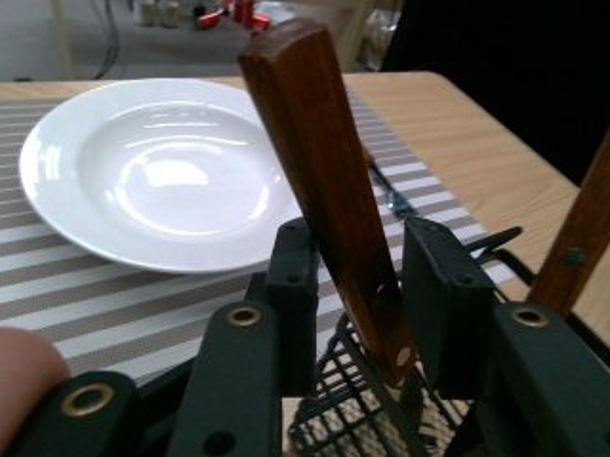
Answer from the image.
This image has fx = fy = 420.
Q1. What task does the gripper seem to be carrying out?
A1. Picking up or placing a wooden-handled utensil

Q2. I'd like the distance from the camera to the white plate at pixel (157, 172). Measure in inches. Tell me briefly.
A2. Measured from the camera, the white plate at pixel (157, 172) is 12.6 inches away.

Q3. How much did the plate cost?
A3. Can't tell from the photo

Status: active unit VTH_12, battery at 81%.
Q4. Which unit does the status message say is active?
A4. The active unit is VTH_12.

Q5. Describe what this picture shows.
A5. A dark gripper holds a brown wooden handle over a black mesh basket, beside a white plate on a striped placemat on a wooden table.

